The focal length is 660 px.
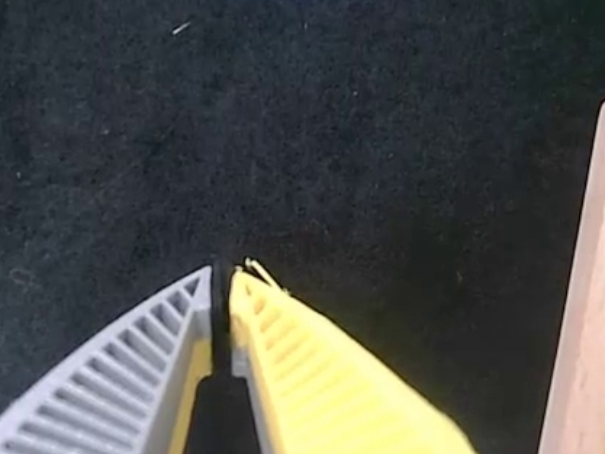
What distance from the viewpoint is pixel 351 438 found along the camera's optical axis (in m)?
0.09

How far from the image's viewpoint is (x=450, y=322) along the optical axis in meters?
0.15

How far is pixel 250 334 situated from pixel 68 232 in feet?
0.16

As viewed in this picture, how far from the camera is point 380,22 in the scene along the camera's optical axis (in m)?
0.14

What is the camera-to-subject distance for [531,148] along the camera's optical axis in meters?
0.15

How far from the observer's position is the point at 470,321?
148 mm

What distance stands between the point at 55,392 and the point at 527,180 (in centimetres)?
10.6

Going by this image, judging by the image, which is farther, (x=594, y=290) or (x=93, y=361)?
(x=594, y=290)

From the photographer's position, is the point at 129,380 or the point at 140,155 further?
the point at 140,155

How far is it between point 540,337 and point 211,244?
0.07 metres

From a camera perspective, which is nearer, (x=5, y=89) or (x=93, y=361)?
(x=93, y=361)

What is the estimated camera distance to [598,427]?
0.14 metres

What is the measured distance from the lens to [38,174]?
0.445 feet

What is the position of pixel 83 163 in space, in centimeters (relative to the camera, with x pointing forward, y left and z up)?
(13.7, 4.6, 1.3)

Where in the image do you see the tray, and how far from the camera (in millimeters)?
(583, 311), 144 millimeters

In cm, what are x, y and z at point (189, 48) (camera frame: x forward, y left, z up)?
(13.9, 2.4, 3.9)

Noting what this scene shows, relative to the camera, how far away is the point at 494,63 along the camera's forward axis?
0.485 ft

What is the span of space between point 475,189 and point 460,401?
1.80 inches
